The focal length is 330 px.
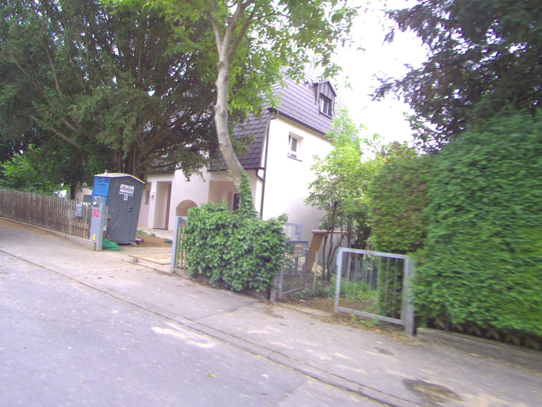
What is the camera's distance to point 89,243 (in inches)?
345

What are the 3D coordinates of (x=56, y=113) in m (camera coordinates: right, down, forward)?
(-6.14, -2.46, 9.44)

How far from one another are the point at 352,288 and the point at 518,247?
6.95 m

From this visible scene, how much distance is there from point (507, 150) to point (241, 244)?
13.4 ft

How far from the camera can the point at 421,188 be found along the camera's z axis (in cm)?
502

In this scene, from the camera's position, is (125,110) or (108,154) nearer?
(125,110)

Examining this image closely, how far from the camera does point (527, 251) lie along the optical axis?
4044mm

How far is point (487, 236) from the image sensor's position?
166 inches

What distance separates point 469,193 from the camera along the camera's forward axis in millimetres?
4383

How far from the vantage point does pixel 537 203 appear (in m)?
4.04

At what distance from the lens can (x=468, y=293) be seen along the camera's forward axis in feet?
14.0

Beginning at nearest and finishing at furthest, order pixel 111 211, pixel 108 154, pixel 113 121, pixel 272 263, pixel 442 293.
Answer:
1. pixel 442 293
2. pixel 272 263
3. pixel 113 121
4. pixel 111 211
5. pixel 108 154

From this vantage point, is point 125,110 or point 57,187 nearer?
point 125,110

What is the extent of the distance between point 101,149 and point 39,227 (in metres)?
3.04

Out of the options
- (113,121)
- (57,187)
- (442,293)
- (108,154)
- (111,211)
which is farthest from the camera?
(57,187)

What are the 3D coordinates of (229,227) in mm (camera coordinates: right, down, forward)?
(-783, 438, 6236)

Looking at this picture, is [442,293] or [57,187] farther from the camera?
[57,187]

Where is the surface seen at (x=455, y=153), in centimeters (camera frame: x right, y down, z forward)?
(261, -68, 484)

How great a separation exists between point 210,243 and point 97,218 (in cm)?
425

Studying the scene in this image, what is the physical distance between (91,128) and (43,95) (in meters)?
1.62

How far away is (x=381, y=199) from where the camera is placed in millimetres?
5278

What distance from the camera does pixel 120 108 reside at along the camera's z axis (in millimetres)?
8686

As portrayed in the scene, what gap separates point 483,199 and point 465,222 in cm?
34
